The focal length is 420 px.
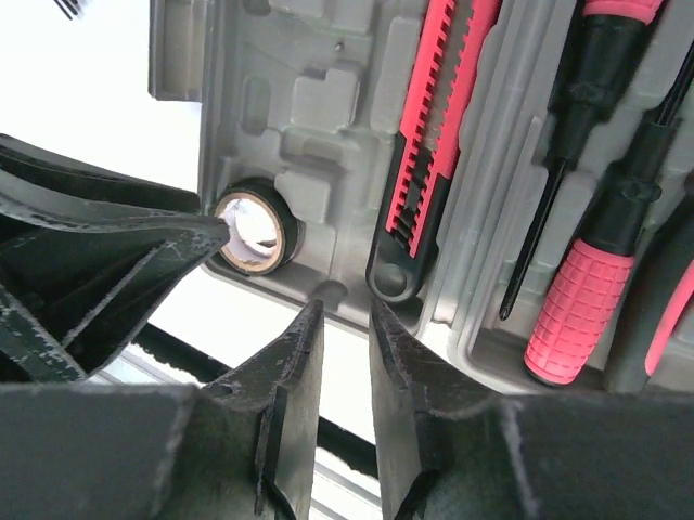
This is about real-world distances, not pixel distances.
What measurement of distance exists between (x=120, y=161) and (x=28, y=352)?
0.504ft

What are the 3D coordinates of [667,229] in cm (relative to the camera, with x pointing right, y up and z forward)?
(10.4, 1.0, 13.8)

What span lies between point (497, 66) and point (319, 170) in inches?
3.23

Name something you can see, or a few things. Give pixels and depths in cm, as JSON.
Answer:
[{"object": "screwdrivers", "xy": [575, 314], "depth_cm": 14.6}]

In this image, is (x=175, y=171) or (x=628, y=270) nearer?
(x=628, y=270)

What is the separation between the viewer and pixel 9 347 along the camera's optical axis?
11.9 centimetres

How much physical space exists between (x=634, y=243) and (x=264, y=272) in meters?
0.149

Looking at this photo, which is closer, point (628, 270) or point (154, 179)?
point (628, 270)

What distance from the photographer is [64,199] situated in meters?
0.118

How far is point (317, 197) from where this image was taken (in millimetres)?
185

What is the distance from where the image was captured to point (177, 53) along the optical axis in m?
0.169

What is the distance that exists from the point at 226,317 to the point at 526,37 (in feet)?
0.663

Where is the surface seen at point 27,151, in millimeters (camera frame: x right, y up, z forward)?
(-102, 34, 133)

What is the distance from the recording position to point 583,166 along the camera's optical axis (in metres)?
0.142

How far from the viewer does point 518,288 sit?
160 mm

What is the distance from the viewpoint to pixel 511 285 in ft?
0.524

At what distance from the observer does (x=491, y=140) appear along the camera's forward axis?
143mm

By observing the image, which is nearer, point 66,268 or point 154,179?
point 66,268
